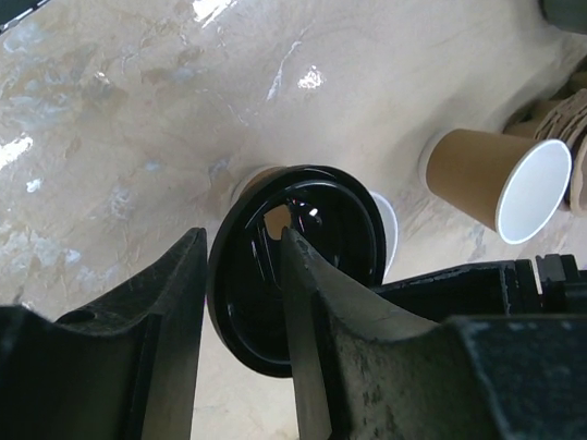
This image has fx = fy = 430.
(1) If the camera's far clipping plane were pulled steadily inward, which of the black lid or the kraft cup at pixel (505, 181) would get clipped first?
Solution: The kraft cup.
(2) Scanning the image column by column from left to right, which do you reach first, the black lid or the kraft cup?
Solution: The black lid.
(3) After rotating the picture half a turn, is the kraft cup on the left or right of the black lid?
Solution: Left.
